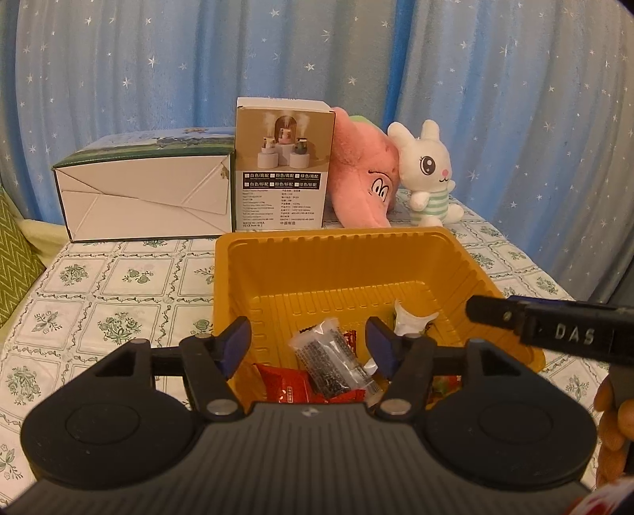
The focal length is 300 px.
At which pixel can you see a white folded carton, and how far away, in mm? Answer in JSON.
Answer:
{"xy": [147, 198], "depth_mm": 353}

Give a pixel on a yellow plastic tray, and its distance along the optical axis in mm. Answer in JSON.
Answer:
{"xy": [301, 254], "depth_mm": 304}

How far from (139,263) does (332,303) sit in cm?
24.9

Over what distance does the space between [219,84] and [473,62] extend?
632 mm

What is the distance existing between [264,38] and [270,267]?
53.9 centimetres

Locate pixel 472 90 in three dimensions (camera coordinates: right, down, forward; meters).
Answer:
(0.406, -0.399, 0.575)

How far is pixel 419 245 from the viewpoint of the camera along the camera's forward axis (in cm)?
33.6

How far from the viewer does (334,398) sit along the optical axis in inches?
8.08

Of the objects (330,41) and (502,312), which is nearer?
(502,312)

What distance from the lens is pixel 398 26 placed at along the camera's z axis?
1.534 feet

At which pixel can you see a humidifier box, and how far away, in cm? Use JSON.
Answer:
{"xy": [281, 166], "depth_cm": 39.6}

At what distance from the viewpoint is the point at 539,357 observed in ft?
0.634

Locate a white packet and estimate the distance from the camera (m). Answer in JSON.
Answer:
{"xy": [408, 319], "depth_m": 0.278}

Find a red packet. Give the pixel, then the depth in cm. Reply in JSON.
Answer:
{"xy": [285, 384], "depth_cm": 20.2}

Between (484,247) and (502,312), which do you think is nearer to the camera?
(502,312)

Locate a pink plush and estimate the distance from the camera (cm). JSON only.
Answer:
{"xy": [361, 178], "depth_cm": 43.7}

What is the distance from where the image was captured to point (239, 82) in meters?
0.592

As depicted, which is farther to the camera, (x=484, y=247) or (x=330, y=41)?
(x=330, y=41)

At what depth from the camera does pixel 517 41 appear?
1.559 feet

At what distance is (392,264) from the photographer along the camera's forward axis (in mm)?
338

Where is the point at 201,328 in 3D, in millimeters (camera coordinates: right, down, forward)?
(-106, 77, 272)

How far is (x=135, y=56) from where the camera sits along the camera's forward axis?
51.6 centimetres

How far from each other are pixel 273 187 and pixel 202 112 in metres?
0.418
